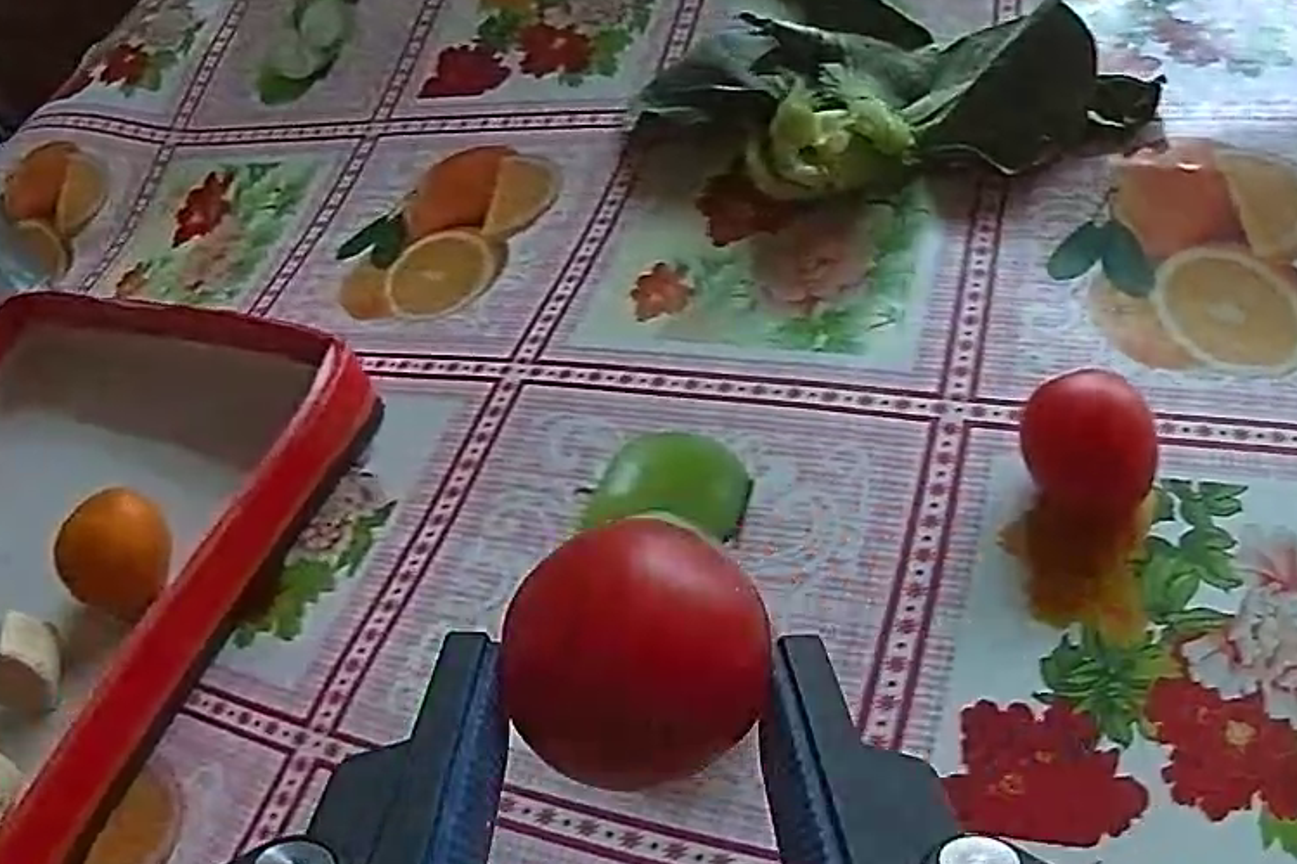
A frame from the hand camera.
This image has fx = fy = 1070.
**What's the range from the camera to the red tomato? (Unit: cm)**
about 10.8 cm

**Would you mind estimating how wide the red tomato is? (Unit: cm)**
about 3.1 cm

